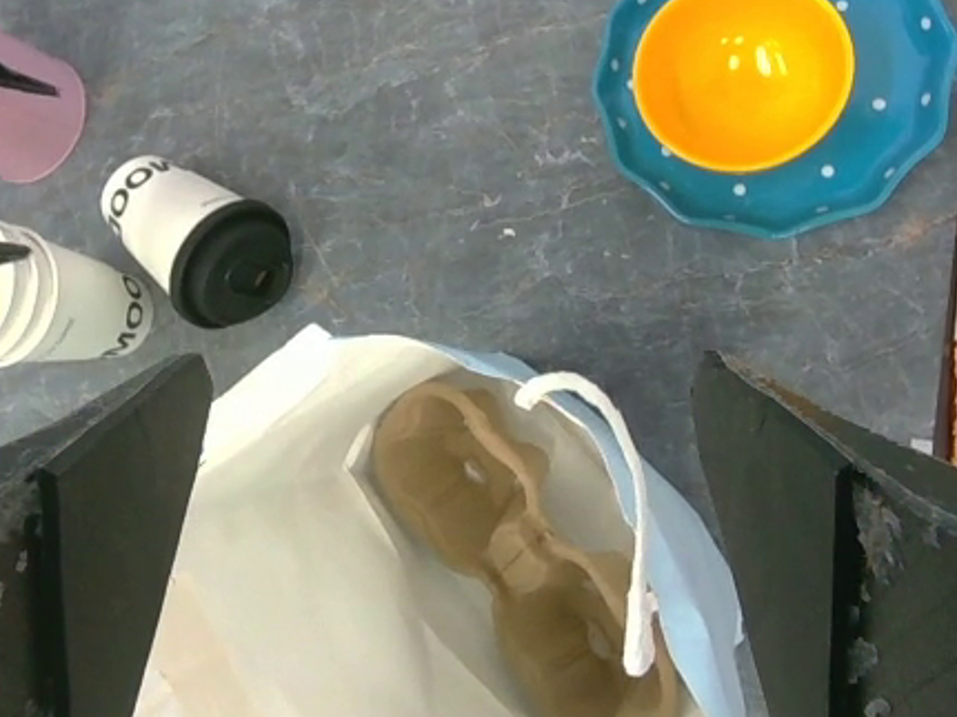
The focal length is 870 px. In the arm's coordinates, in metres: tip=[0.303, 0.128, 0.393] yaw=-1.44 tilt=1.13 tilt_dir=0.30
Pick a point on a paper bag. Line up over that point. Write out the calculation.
Paper bag: pixel (323, 651)
Going straight down, the gripper lands at: (673, 432)
Gap right in the picture ≈ -0.145 m
Gap up in the picture ≈ -0.099 m
Picture right, in the arm's axes = (cos(yaw), sin(yaw)) = (cos(-1.44), sin(-1.44)) = (0.130, -0.991)
Picture up, in the arm's axes = (-sin(yaw), cos(yaw)) = (0.991, 0.130)
Move = gap right * picture right + gap up * picture up = -0.145 * (0.130, -0.991) + (-0.099) * (0.991, 0.130) = (-0.117, 0.131) m
New position = tip + move = (0.303, 0.128) + (-0.117, 0.131) = (0.186, 0.259) m
Distance to move = sqrt((-0.117)^2 + 0.131^2) = 0.176 m
Lined up already (within 0.02 m)? 0.176 >= 0.02, so no
